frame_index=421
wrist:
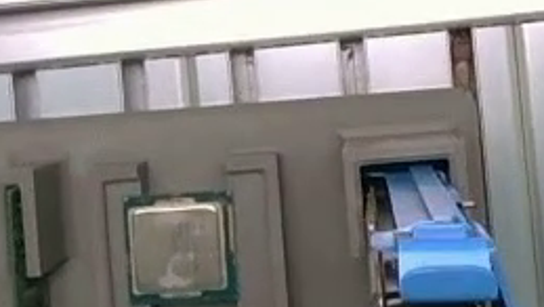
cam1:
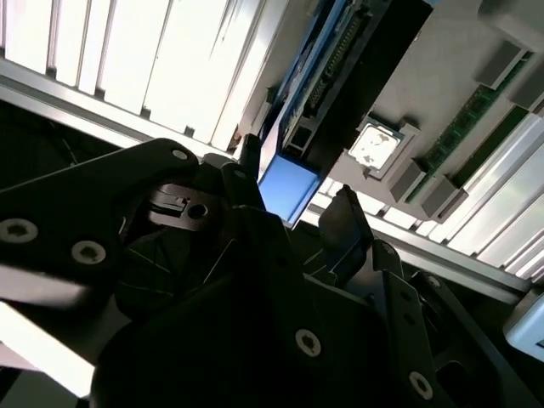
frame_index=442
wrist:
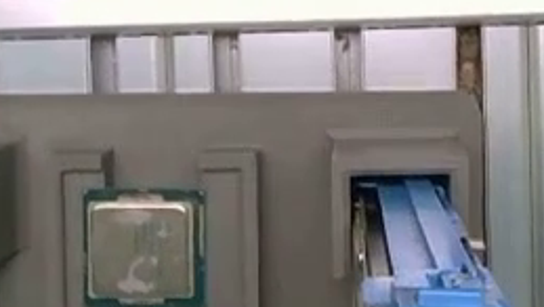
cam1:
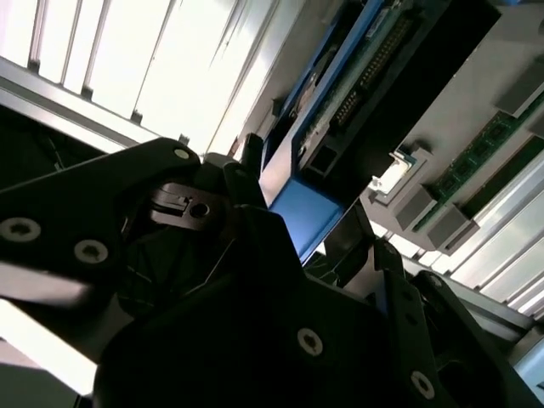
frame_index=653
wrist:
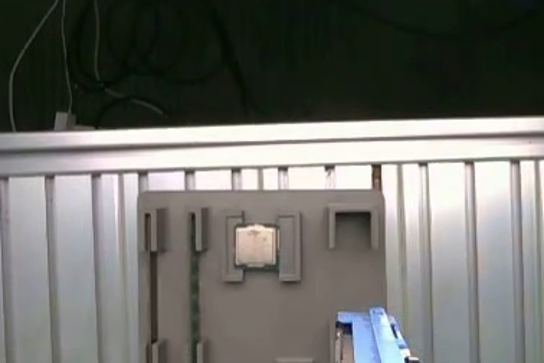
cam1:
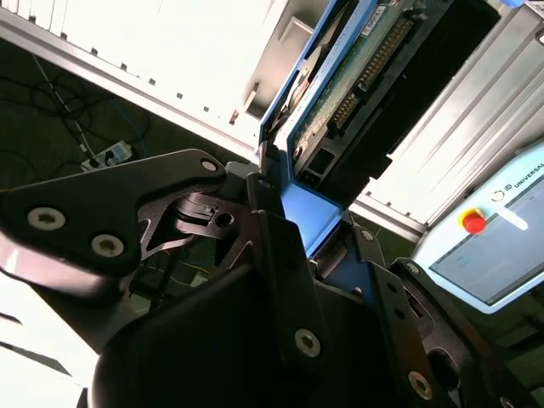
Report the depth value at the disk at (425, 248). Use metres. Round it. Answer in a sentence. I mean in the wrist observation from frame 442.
Looking through the camera, the disk at (425, 248) is about 0.18 meters away.
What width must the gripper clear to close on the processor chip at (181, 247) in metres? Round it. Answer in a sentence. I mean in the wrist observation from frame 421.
The breadth of the processor chip at (181, 247) is about 0.04 meters.
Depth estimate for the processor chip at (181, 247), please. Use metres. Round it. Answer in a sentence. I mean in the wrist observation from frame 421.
Seen from the camera, the processor chip at (181, 247) lies at a depth of 0.28 meters.
